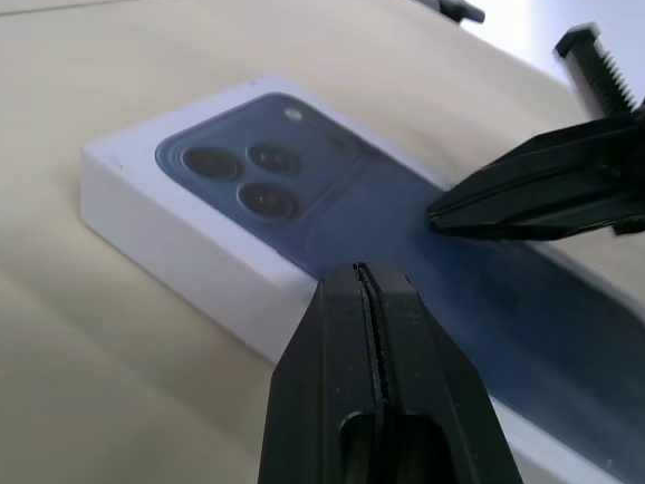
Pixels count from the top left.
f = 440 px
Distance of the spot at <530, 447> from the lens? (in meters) 0.096 meters
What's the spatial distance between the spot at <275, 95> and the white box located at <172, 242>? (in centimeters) 8.0 centimeters
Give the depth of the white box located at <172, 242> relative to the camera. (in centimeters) 11.2 centimeters
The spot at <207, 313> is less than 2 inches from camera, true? No
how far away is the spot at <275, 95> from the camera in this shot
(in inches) 6.5 inches
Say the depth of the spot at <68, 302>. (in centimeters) 11.9 centimeters
